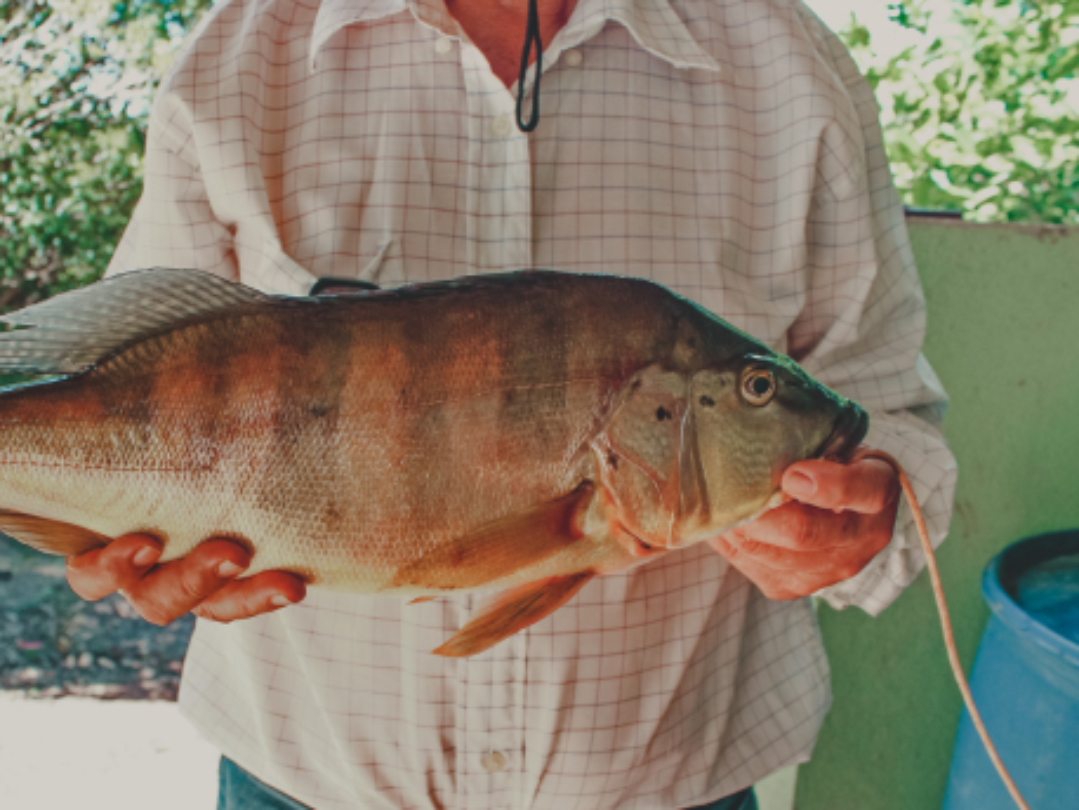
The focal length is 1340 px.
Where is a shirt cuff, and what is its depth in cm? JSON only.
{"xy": [905, 533], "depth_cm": 76.9}
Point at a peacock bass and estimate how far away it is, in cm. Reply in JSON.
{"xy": [283, 439], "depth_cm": 61.5}
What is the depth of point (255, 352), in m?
0.622
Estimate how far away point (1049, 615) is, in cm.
95.5
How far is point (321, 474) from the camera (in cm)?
61.2
